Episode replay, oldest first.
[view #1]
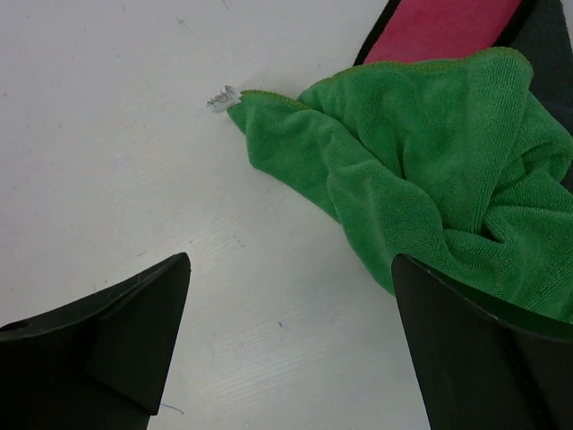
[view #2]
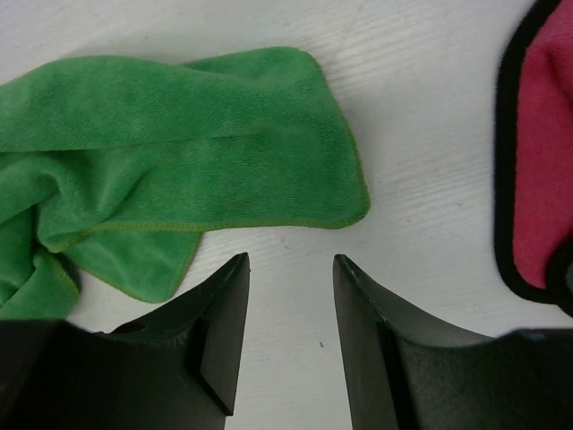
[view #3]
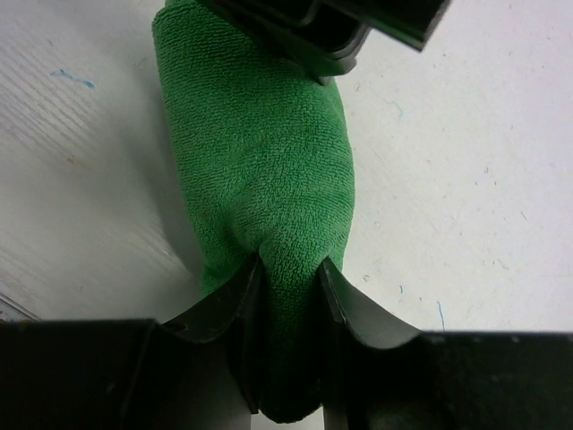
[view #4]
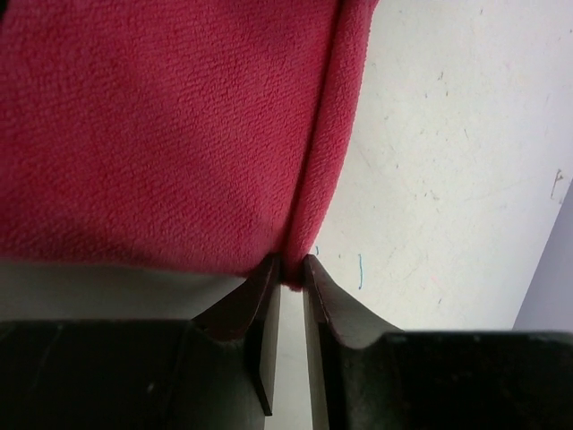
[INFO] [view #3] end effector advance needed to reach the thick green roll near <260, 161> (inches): 0.8
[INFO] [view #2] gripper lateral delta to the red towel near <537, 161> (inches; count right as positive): +4.8
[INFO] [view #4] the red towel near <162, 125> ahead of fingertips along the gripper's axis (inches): 0.3
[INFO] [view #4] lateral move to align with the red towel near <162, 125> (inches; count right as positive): -1.5
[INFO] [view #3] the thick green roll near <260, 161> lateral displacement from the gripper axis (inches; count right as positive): -0.4
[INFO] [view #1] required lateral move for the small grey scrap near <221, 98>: left
